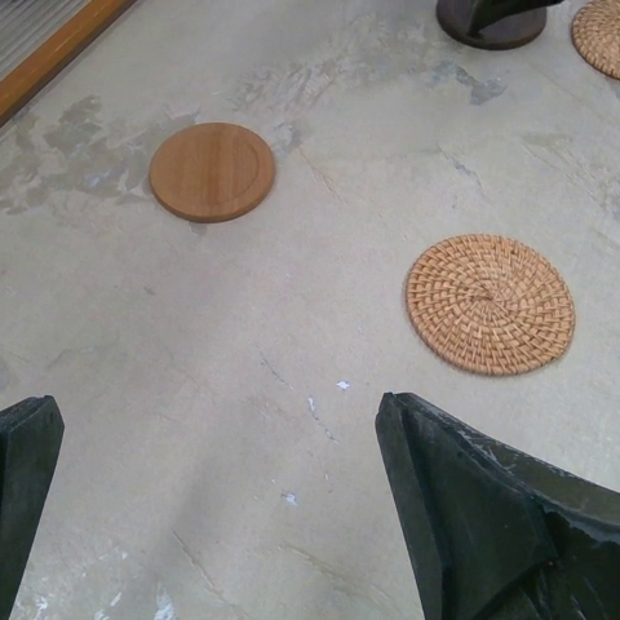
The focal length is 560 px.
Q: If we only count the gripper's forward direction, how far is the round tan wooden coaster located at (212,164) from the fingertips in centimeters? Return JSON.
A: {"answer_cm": 27}
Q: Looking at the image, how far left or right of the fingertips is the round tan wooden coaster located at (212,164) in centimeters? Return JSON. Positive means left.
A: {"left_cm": 2}
